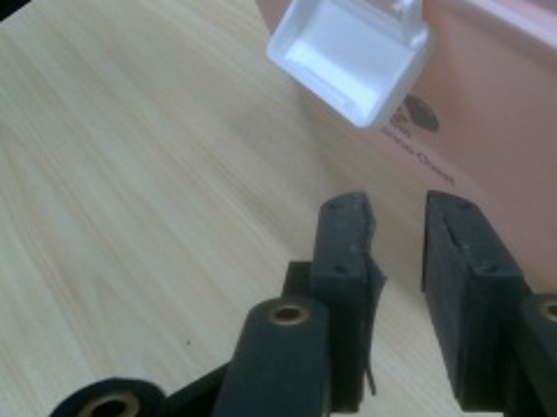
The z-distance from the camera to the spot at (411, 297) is 211 millimetres.
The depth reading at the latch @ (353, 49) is 136 millimetres.
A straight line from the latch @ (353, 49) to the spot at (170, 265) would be 158 millimetres long.
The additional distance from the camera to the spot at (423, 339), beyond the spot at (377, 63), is 71 millimetres.
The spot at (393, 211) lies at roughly 230 millimetres from the camera.
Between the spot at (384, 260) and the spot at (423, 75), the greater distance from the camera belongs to the spot at (384, 260).
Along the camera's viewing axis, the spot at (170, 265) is 257 millimetres out.
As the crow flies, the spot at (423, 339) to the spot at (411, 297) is 18 millimetres.
